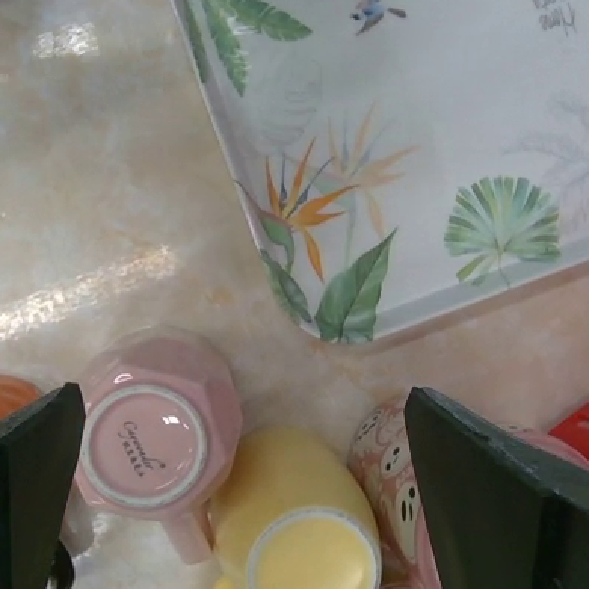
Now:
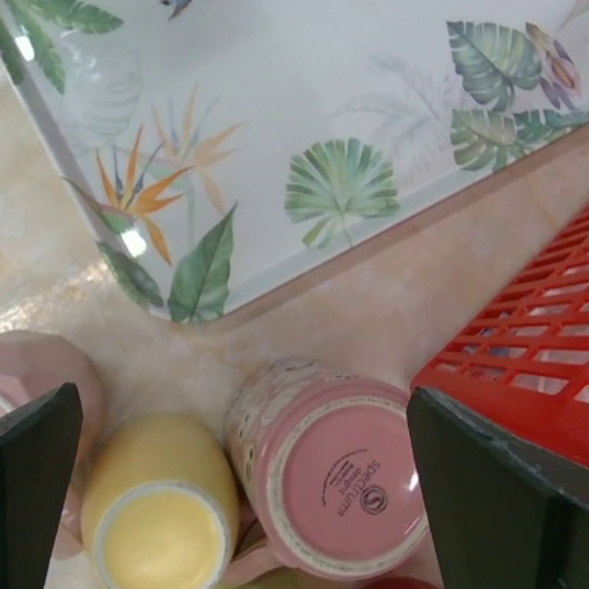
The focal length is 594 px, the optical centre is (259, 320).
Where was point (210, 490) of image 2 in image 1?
[365, 523]
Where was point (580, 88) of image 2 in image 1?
out of view
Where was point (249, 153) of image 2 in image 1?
[417, 179]
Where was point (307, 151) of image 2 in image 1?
[474, 185]
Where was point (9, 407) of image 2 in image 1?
[192, 412]
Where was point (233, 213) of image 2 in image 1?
[392, 238]
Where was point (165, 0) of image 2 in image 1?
[355, 15]
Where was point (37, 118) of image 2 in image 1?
[216, 118]
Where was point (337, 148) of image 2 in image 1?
[505, 186]
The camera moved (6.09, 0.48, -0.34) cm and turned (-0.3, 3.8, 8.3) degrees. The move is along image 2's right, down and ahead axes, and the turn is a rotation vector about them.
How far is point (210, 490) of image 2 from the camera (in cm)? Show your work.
In image 1: (365, 523)
Lens distortion: small
Without the rotation = (365, 523) rotated by (0.3, -3.8, -8.3) degrees = (352, 503)
Shift in x = 352 − 210 = 142 px
Pixels from centre = 352 − 259 = 93 px
Depth = (focal length × move right − pixels from centre × move ahead) ÷ shift = (594 × 6.09 − 93 × (-0.34)) ÷ 142 = (3617.46 − (-31.62)) ÷ 142 = 3649.08 ÷ 142 = 25.7 cm
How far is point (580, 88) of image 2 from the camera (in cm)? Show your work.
In image 1: out of view, so can't triangulate
Estimated depth ≈ 38.3 cm
